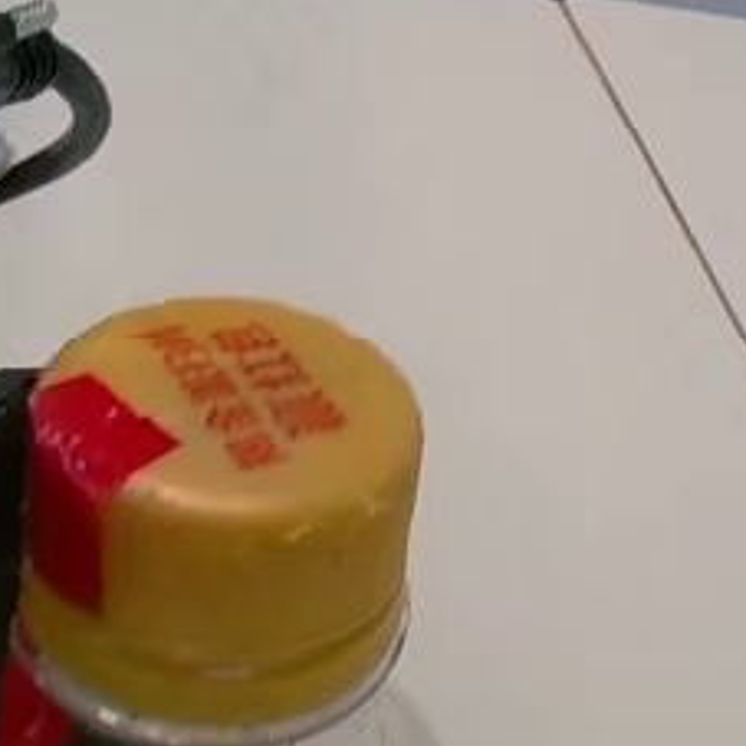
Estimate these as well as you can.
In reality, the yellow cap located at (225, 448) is 2.7 centimetres wide.
